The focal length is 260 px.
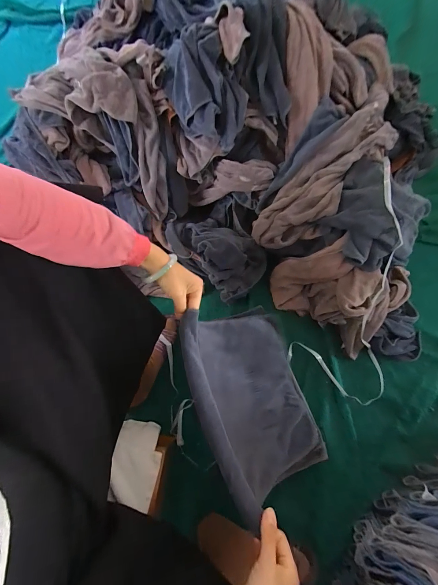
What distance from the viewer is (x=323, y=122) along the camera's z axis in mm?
596

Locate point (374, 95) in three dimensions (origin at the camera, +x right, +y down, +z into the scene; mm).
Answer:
(392, -497, 665)

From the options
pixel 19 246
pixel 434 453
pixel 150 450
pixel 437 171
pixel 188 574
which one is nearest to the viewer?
pixel 19 246

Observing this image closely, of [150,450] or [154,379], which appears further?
[154,379]

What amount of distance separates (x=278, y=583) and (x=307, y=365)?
403 millimetres

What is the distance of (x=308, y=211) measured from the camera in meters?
0.607

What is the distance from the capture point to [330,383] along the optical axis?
63.3 cm

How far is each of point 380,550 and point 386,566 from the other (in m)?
0.025

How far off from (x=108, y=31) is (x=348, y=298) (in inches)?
38.19

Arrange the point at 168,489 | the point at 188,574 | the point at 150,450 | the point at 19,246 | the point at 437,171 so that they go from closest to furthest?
1. the point at 19,246
2. the point at 188,574
3. the point at 150,450
4. the point at 168,489
5. the point at 437,171

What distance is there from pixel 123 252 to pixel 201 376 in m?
0.224

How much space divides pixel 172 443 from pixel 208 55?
80.5cm

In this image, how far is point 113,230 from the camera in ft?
1.125

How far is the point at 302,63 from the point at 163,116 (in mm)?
321

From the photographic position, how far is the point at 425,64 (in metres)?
1.166

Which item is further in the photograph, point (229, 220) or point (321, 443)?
point (229, 220)

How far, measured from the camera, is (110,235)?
34.1 cm

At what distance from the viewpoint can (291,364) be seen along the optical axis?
65.1 centimetres

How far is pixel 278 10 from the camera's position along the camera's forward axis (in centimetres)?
53.5

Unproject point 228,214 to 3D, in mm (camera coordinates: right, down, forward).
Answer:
(24, -209, 711)

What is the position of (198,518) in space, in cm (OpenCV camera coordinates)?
(-4.0, 43.9, 51.4)

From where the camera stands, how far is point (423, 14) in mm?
1114

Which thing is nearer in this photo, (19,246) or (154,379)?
(19,246)
